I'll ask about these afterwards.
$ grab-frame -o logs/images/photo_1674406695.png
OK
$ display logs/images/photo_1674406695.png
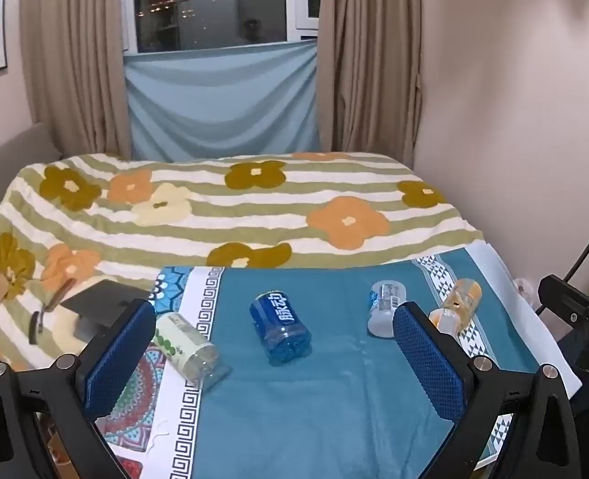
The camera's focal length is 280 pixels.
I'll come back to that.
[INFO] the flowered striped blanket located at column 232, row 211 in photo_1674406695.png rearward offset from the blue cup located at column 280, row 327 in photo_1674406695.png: 639 millimeters
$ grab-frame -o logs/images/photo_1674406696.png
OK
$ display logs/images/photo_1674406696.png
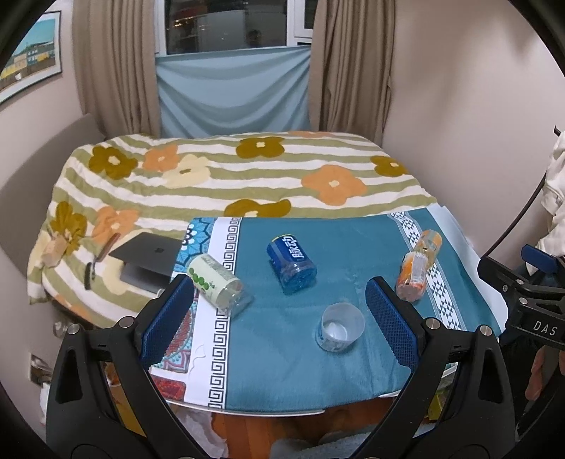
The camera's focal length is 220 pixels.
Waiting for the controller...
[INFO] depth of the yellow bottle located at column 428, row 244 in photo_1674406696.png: 382 millimeters
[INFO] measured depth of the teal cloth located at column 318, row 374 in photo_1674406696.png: 266 millimeters
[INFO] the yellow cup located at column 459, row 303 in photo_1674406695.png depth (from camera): 388 millimeters
